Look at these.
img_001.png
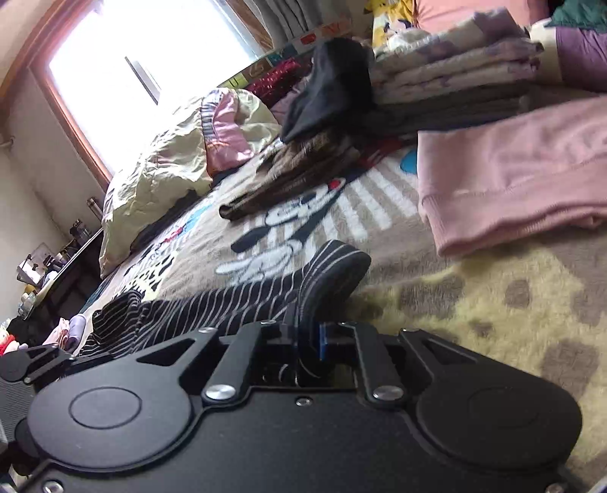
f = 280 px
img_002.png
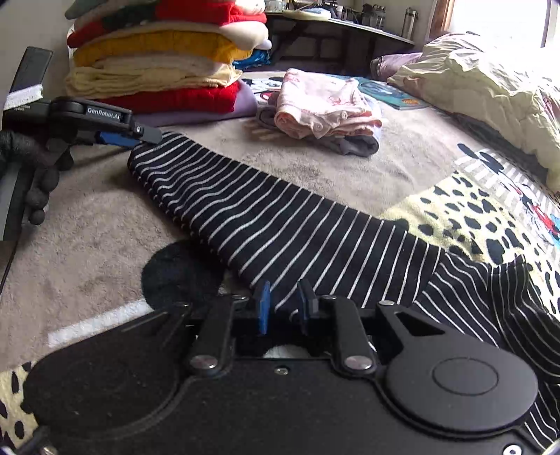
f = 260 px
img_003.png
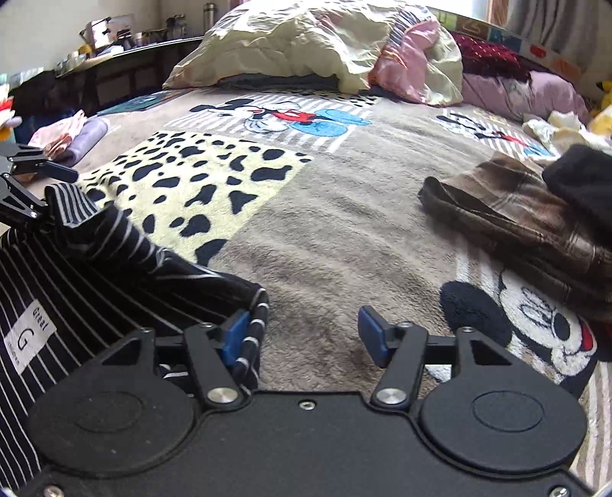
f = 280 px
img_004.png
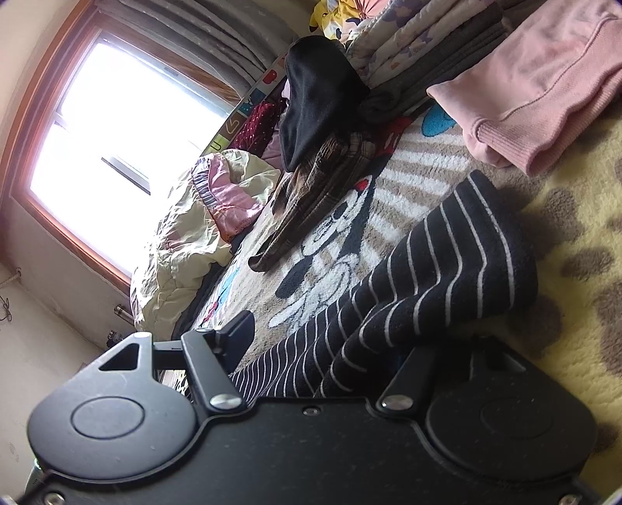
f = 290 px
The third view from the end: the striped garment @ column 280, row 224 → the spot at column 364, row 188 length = 5 inches
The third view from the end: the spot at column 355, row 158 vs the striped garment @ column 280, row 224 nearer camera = the striped garment @ column 280, row 224
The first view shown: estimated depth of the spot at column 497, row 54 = 8 inches
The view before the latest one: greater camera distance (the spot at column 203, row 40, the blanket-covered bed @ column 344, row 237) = the spot at column 203, row 40
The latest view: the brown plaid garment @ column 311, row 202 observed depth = 15 inches
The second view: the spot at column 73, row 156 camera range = 11 inches
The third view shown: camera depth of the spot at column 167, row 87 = 32 inches
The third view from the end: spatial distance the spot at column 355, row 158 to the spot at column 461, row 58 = 30 inches
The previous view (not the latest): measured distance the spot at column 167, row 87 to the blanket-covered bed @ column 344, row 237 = 39 inches
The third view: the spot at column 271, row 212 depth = 10 inches
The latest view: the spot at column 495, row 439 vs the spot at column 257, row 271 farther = the spot at column 257, row 271
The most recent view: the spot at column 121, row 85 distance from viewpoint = 55 inches
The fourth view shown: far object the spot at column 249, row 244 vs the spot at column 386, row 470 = the spot at column 249, row 244
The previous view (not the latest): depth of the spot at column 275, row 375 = 6 inches
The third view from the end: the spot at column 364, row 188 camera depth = 11 inches
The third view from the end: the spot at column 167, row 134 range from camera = 11 inches
